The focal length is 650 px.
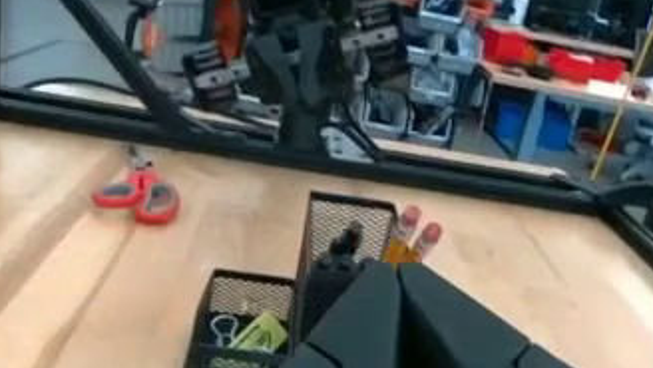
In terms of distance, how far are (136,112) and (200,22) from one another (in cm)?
180.5

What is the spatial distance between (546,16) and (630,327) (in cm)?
351.4

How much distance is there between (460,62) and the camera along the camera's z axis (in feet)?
6.771

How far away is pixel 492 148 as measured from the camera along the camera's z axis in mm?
3333

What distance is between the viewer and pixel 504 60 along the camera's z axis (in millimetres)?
2304

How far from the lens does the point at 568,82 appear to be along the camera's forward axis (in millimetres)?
2220

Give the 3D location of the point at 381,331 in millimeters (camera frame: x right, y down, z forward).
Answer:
(7, 18, 77)

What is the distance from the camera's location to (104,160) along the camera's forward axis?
63.1 cm

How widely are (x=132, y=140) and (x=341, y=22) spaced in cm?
28.8

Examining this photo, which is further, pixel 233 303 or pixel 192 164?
pixel 192 164

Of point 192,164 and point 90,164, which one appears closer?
point 90,164

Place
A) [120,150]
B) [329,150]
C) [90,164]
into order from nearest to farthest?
[90,164]
[120,150]
[329,150]

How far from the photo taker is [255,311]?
1.275 feet

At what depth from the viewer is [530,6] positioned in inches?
149.34

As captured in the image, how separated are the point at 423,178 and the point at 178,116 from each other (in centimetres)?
27.7

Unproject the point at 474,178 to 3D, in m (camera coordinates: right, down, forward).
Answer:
(0.171, -0.007, 0.743)

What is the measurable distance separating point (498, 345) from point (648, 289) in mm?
578

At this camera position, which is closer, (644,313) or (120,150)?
(644,313)

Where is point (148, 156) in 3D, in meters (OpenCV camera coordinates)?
(-0.183, -0.029, 0.664)

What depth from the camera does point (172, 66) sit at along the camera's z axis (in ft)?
8.299

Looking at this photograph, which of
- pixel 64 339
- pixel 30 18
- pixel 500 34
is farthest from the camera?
pixel 30 18

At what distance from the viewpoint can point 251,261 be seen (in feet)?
1.631

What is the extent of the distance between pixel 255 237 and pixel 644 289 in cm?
34.9
